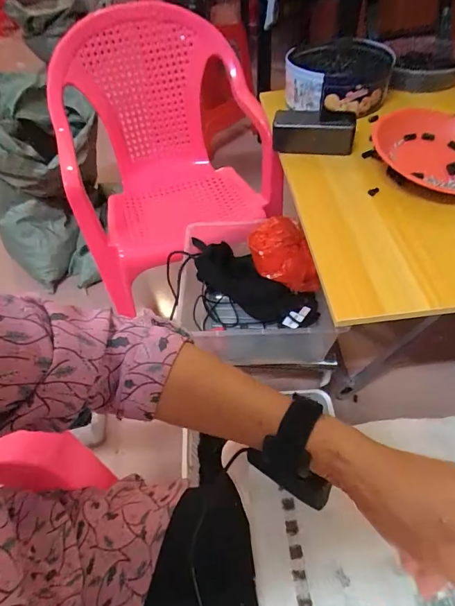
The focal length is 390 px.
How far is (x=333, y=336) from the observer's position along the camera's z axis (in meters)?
0.661

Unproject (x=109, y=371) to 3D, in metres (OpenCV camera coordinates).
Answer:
(-0.094, 0.054, 0.307)

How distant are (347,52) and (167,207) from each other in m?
0.534

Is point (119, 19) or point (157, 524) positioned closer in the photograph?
point (157, 524)

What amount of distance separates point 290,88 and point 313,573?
0.782 m

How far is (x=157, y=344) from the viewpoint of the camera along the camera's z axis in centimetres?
31.3

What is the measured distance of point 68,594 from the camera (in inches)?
13.78

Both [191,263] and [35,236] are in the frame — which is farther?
[35,236]

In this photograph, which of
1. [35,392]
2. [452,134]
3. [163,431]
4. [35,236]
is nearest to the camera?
[35,392]

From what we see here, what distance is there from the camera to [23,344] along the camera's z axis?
24.9 cm

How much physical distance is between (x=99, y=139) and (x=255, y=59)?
1.231 m

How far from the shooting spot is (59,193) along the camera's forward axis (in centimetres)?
106.6

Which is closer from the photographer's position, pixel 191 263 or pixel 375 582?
pixel 375 582

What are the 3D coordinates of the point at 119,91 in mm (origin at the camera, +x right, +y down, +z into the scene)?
(-253, -497, 906)

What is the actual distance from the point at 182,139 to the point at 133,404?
2.920ft

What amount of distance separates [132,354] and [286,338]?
0.401 metres

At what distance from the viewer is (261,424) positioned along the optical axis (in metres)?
0.282

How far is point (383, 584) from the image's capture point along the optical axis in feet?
0.995

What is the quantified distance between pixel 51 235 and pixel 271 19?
0.847m

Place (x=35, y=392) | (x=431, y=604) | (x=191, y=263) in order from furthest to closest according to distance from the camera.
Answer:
(x=191, y=263)
(x=431, y=604)
(x=35, y=392)

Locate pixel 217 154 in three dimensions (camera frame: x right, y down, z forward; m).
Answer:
(-0.047, -0.695, 1.813)

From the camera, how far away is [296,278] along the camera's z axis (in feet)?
2.498

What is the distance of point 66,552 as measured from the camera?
1.240ft
